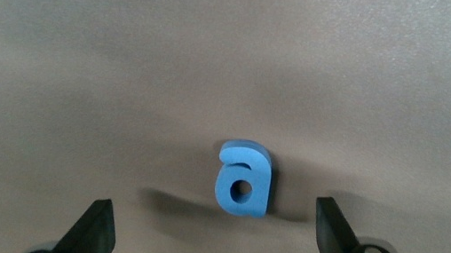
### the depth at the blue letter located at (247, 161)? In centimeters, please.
About 14.4 centimeters.

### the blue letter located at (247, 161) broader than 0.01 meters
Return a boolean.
true

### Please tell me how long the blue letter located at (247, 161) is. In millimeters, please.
33 millimeters or so.

